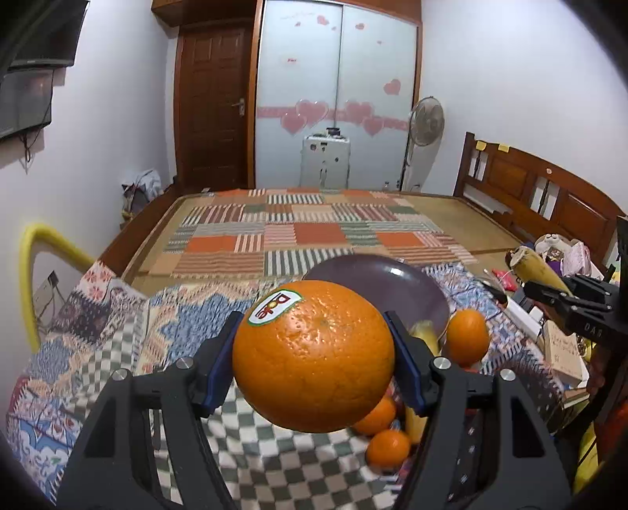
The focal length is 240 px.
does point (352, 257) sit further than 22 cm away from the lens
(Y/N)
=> Y
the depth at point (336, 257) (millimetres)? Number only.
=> 366
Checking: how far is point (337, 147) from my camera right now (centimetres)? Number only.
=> 166.4
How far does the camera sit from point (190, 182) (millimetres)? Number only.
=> 2476
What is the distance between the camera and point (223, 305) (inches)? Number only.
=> 11.8
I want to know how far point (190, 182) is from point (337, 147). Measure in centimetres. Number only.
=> 181.5
